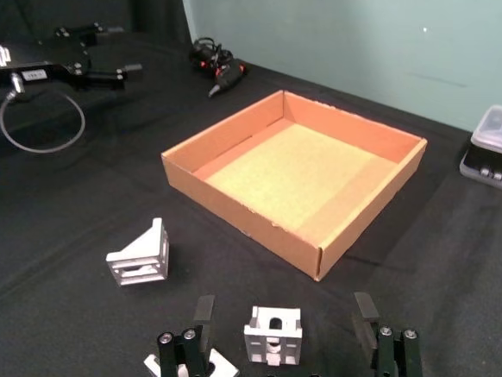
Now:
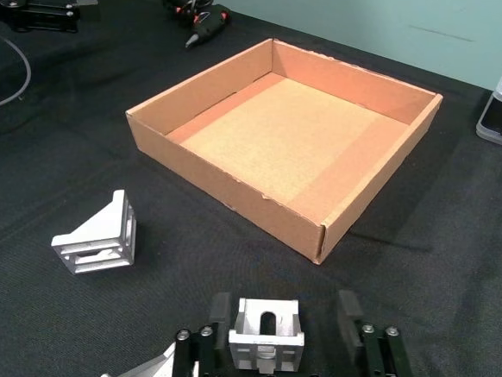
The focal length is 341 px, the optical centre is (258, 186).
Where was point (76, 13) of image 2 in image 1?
[124, 76]
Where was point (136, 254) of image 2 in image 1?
[169, 271]
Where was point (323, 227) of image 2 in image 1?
[320, 249]
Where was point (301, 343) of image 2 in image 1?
[300, 336]
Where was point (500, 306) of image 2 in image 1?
[470, 318]
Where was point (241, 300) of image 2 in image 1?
[254, 308]
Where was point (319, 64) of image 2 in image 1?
[322, 112]
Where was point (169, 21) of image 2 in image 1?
[195, 72]
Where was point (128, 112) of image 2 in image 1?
[163, 154]
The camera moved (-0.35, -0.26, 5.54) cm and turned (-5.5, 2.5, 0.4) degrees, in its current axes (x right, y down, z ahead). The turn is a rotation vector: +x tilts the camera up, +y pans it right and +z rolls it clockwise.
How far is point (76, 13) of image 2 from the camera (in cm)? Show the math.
Match in image 1: (124, 76)
Lens distortion: small
Without the rotation = (124, 76) rotated by (5.5, -2.5, -0.4) degrees = (100, 37)
Shift in x = 100 − 76 = 24 px
Pixels from centre = 100 − 258 = -158 px
Depth = (focal length × move right − pixels from centre × move ahead) / shift = (341 × (-0.35) − (-158) × 5.54) / 24 = (-119.35 − (-875.32)) / 24 = 755.97 / 24 = 31.5 cm
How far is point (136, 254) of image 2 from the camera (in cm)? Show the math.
Match in image 1: (169, 271)
Lens distortion: small
Without the rotation = (169, 271) rotated by (5.5, -2.5, -0.4) degrees = (155, 238)
Shift in x = 155 − 136 = 19 px
Pixels from centre = 155 − 258 = -103 px
Depth = (focal length × move right − pixels from centre × move ahead) / shift = (341 × (-0.35) − (-103) × 5.54) / 19 = (-119.35 − (-570.62)) / 19 = 451.27 / 19 = 23.8 cm
